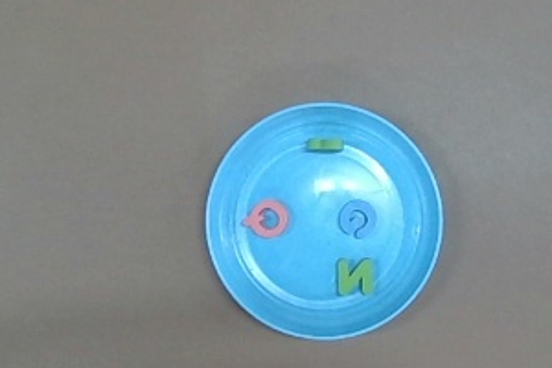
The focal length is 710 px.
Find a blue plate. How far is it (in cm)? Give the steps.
Pixel: (324, 199)
Edge pixels: (240, 138), (407, 304)
Size in the image = √((407 - 240)² + (304 - 138)²) = 235 px
Physical size ≈ 19.7 cm
Depth = focal length × physical size / size in the image = 710 × 19.7 / 235 = 59.5 cm
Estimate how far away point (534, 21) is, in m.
0.601
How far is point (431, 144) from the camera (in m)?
0.612
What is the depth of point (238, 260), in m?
0.607
